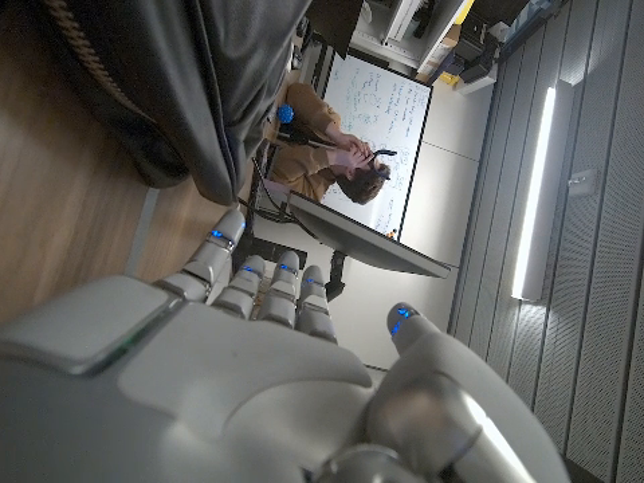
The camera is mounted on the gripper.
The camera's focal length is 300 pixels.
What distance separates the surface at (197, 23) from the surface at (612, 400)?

181.2cm

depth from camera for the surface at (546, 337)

155.1cm

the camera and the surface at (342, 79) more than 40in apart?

Yep

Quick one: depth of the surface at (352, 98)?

209.8cm

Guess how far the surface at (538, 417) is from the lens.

148.0cm

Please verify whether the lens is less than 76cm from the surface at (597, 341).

Nope

